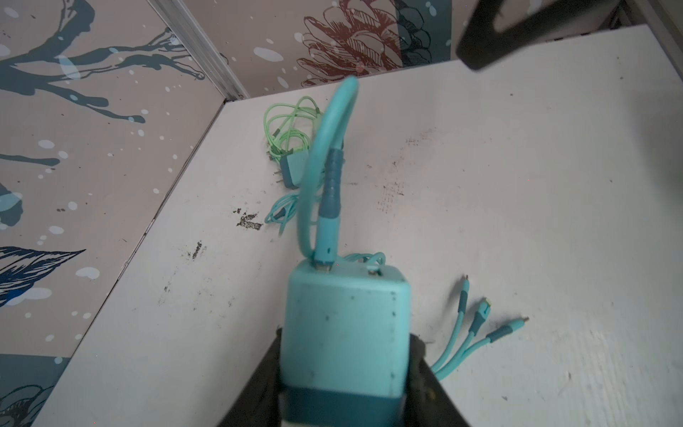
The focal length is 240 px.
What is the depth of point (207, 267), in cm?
33.9
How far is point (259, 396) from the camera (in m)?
0.066
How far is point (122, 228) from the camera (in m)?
0.430
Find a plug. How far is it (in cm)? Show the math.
Location: (292, 162)
Opposite edges: (286, 186), (296, 151)
Apparent size = √((296 - 286)² + (186 - 151)²) = 36 px
Physical size ≈ 4.8 cm
Depth = focal length × physical size / apparent size = 240 × 4.8 / 36 = 32.0 cm
